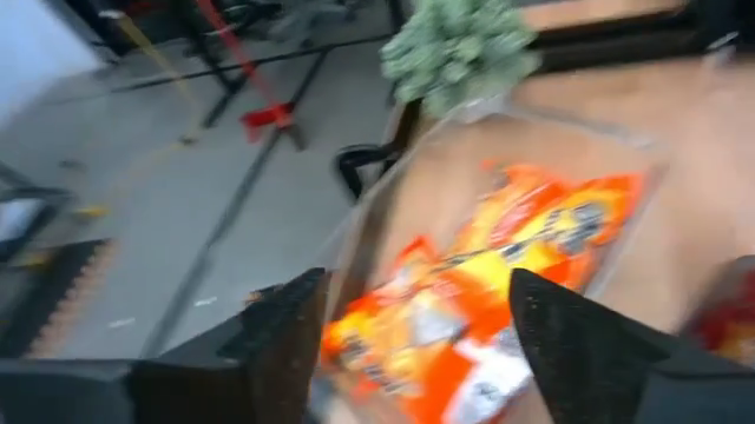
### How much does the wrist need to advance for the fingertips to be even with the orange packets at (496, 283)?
About 71 mm along the axis.

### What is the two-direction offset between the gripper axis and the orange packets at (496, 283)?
It's 47 mm to the right and 41 mm down.

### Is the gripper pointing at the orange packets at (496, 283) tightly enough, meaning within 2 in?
no

